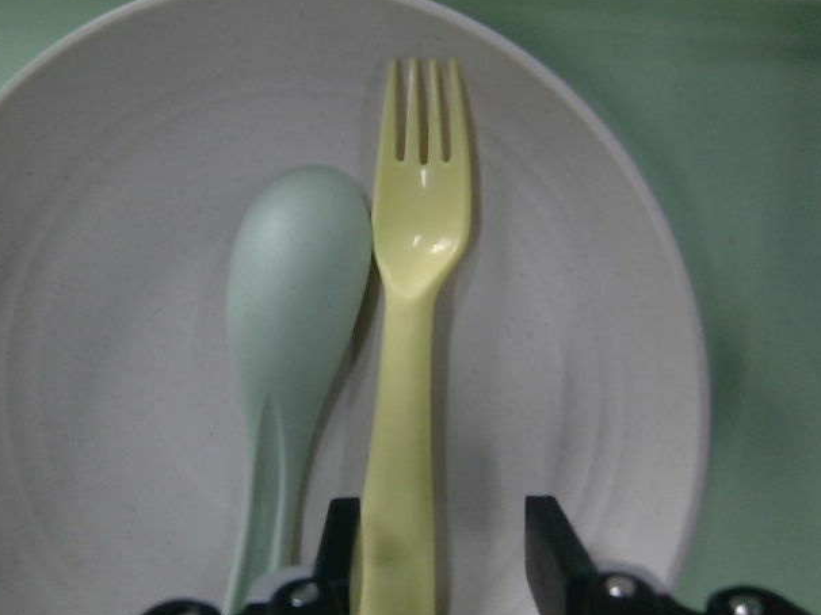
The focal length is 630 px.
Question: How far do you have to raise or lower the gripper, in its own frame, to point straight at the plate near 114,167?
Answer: up by 9.4 centimeters

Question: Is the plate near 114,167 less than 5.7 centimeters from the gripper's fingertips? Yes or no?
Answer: no

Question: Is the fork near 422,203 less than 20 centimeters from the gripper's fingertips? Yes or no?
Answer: yes

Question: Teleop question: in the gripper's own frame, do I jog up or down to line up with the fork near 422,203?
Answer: up

